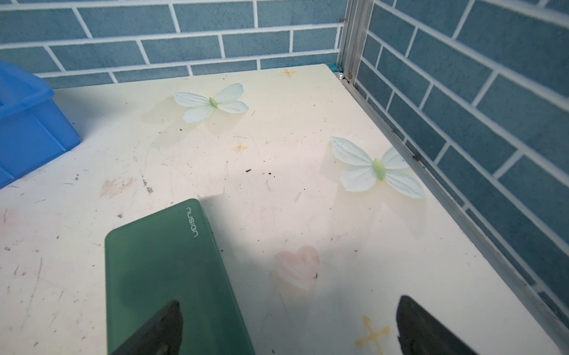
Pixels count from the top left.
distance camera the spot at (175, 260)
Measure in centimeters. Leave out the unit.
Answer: 15.0
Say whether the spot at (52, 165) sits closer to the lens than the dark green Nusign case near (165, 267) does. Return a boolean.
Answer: false
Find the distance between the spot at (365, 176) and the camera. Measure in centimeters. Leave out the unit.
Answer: 24.7
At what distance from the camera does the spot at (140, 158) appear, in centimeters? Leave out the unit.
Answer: 24.6
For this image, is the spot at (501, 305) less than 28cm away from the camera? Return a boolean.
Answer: true
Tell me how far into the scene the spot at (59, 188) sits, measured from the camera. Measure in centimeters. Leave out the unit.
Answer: 21.5
